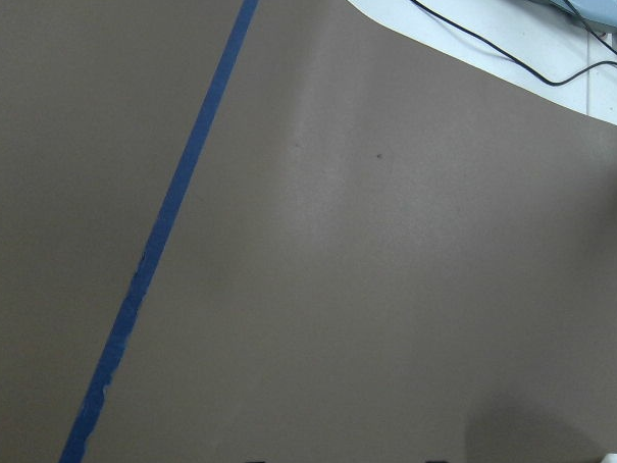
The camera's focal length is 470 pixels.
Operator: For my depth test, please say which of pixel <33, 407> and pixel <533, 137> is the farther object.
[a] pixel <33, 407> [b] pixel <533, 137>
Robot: b
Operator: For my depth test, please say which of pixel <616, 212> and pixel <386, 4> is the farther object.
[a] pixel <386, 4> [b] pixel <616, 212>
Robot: a
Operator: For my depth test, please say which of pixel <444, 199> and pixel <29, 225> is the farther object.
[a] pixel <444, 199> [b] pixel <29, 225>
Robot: a
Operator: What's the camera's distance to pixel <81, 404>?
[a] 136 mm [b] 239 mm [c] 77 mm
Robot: b
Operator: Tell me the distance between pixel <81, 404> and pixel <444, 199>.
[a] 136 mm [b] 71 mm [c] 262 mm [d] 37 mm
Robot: c
